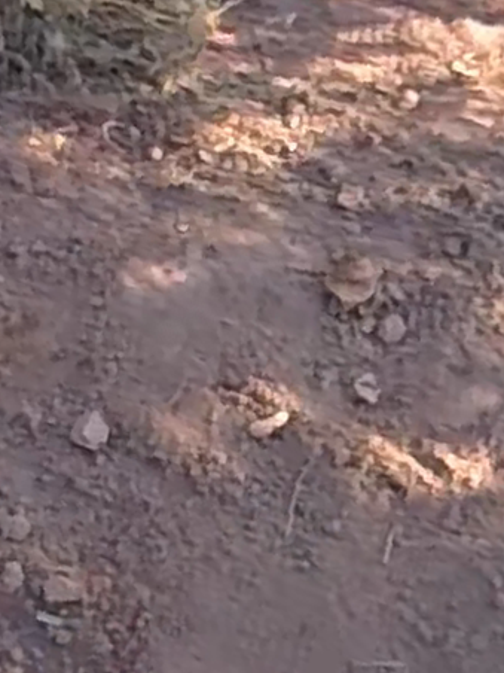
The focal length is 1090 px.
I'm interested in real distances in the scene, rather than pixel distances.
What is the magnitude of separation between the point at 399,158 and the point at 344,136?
80 mm

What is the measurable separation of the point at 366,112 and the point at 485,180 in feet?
0.66

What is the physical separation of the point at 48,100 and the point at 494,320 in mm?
644

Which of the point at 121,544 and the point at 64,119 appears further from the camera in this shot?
the point at 64,119

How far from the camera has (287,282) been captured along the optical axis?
118.4cm

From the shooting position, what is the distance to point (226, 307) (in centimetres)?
114.1

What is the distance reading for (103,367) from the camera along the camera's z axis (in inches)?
41.72

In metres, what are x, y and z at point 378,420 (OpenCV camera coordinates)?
(0.121, 0.081, 1.070)

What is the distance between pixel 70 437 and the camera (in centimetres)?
99.1

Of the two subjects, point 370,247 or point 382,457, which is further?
point 370,247

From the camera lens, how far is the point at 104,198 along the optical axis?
125.7 centimetres

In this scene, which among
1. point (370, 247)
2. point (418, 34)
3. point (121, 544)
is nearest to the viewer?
point (121, 544)

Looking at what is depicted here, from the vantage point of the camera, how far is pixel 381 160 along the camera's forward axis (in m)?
1.42

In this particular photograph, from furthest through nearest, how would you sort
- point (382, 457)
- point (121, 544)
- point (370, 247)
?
point (370, 247), point (382, 457), point (121, 544)

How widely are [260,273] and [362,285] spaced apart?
11.0 cm

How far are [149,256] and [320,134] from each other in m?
0.39

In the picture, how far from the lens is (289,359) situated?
110.5 cm

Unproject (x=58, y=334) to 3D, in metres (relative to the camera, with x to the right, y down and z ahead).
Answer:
(-0.196, -0.002, 1.087)

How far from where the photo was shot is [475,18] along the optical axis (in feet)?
5.73

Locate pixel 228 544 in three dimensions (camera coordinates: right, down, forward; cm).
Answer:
(-2.1, 17.6, 93.5)

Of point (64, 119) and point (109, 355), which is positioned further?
point (64, 119)

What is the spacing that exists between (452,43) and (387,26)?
10.4 cm

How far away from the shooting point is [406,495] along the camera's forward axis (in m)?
1.00
